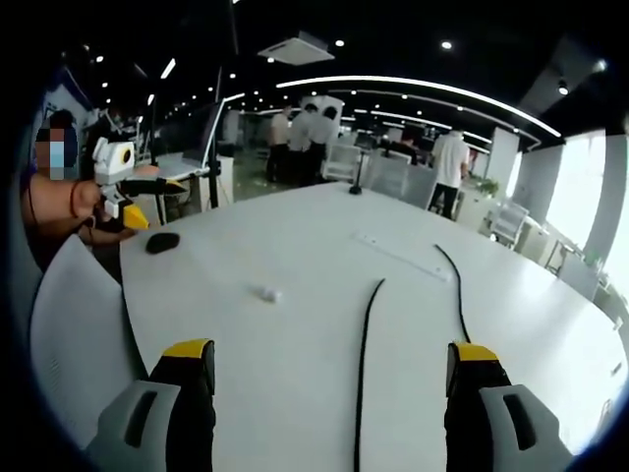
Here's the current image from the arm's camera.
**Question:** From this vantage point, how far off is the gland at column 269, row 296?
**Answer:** 0.35 meters

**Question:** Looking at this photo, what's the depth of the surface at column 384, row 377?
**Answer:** 0.24 meters

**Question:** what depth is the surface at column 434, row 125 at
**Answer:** 4.40 meters

